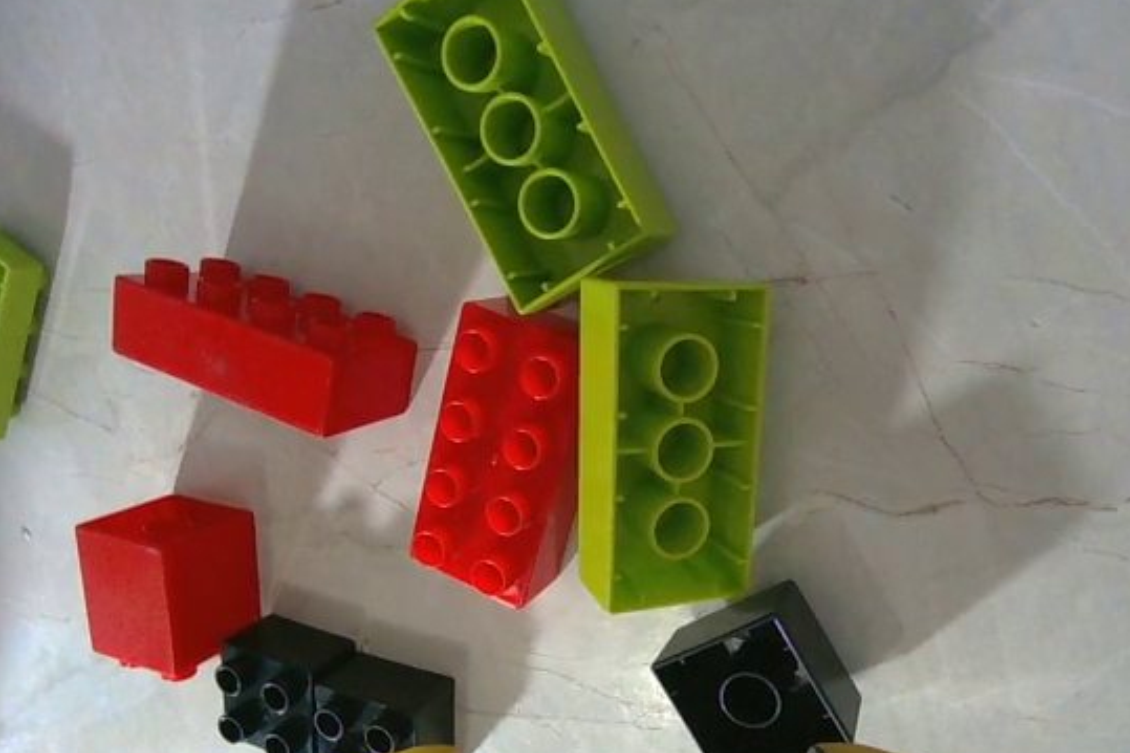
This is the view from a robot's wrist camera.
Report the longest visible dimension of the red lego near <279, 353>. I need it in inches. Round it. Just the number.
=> 3
